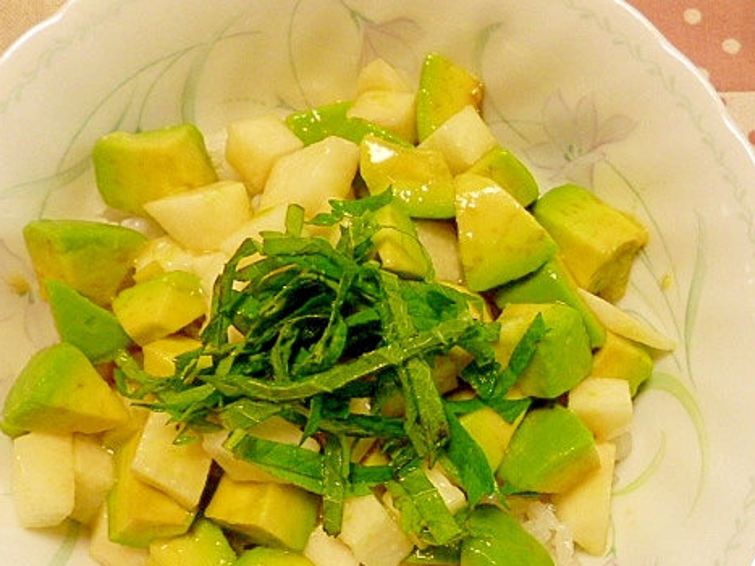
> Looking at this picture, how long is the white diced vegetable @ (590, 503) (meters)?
Roughly 0.024 m at its longest.
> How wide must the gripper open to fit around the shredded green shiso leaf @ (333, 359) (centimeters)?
6.7 cm wide.
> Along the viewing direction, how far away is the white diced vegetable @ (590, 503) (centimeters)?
I'd say 26.7 cm.
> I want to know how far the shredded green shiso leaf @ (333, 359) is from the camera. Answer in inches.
Roughly 9.8 in.
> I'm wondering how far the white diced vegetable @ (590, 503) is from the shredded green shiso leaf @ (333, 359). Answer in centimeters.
approx 6.7 cm
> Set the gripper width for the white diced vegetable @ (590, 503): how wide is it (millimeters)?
13 mm
